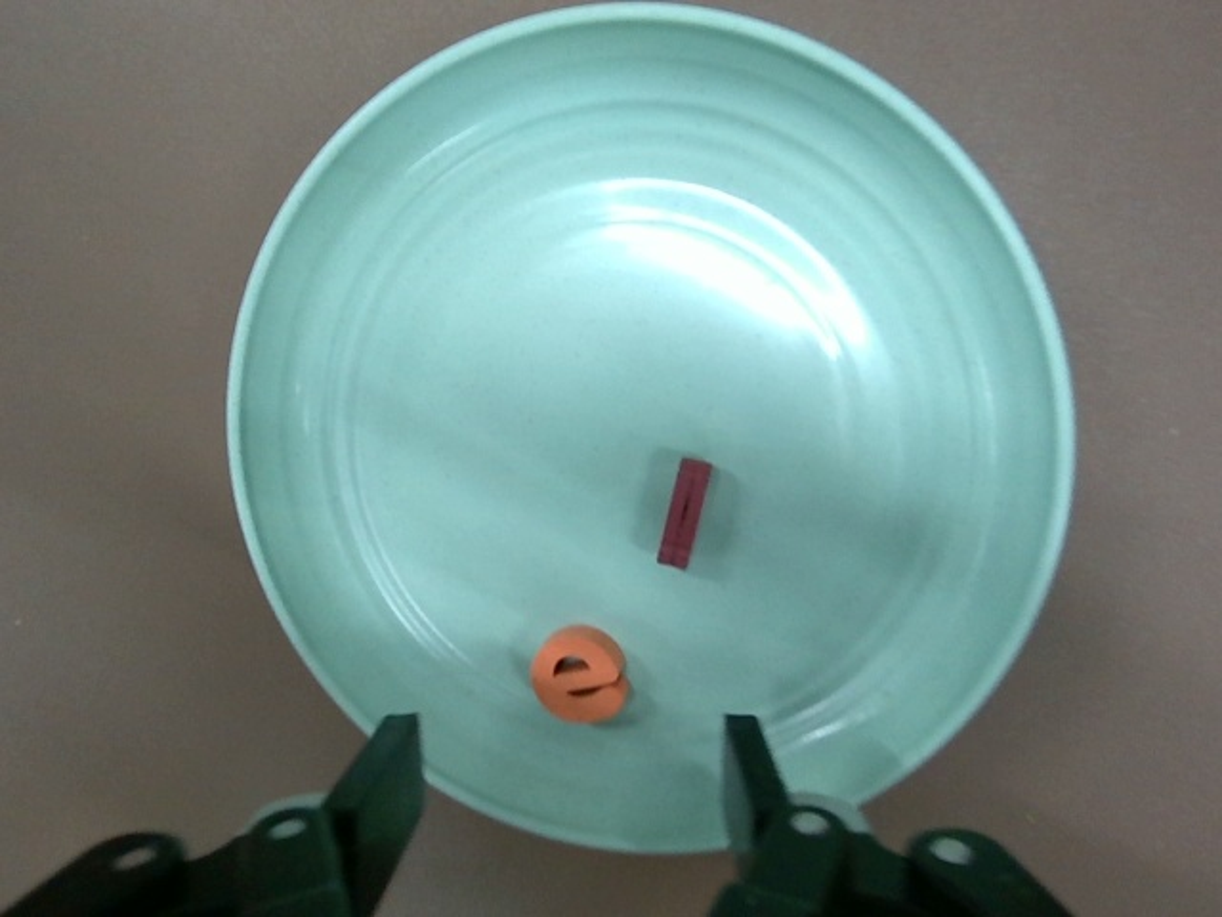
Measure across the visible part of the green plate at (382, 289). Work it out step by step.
Physical size ≈ 19.4 cm
Edges: (315, 160), (988, 695)
Size in the image = √((988 − 315)² + (695 − 160)²) = 860 px
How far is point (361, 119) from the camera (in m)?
0.165
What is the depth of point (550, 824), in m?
0.192
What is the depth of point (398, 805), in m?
0.143
